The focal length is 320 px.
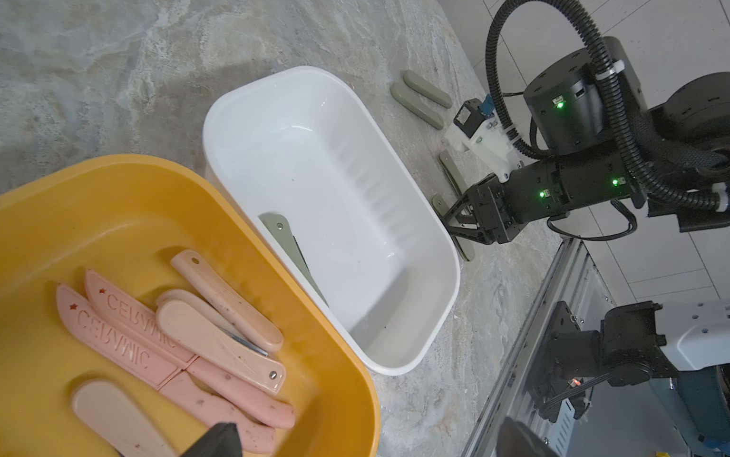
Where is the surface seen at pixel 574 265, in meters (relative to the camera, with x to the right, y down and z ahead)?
(0.397, 0.068, 0.590)

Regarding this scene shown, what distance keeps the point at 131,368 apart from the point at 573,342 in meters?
0.51

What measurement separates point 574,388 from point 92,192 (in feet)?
1.78

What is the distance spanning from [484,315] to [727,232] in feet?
1.55

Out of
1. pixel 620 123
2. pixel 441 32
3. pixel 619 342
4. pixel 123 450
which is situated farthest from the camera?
pixel 441 32

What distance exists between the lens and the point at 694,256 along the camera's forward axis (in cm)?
55.9

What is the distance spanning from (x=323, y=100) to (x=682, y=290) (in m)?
0.74

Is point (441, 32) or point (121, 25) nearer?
point (121, 25)

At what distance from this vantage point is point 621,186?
25.7 cm

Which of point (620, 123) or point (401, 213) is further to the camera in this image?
point (401, 213)

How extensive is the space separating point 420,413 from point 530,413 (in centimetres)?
19.3

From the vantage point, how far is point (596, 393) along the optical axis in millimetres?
511

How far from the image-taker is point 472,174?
49.9 centimetres

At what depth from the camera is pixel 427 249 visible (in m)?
0.34

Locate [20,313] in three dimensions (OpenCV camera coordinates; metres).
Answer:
(-0.194, 0.045, 0.183)

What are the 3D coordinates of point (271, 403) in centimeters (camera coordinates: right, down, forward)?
(-6.8, 12.1, 23.0)

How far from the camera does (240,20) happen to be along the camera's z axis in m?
0.34

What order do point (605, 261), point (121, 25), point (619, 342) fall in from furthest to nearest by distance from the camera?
point (605, 261)
point (619, 342)
point (121, 25)

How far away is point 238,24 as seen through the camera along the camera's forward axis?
0.33 m

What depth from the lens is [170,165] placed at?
19.6 centimetres

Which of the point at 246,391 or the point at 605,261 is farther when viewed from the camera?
the point at 605,261

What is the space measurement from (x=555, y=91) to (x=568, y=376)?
369 mm

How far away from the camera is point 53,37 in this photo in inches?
9.43
